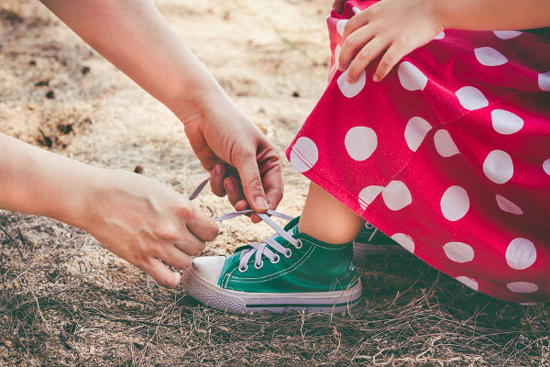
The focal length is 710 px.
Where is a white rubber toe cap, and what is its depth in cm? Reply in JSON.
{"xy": [208, 268], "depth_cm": 73.2}
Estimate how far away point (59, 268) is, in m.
0.749
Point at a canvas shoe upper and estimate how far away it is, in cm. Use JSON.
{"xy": [278, 275], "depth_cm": 72.6}
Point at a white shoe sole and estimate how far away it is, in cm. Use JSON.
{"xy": [268, 299], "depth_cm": 72.3}
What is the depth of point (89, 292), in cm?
72.2
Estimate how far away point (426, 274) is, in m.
0.764
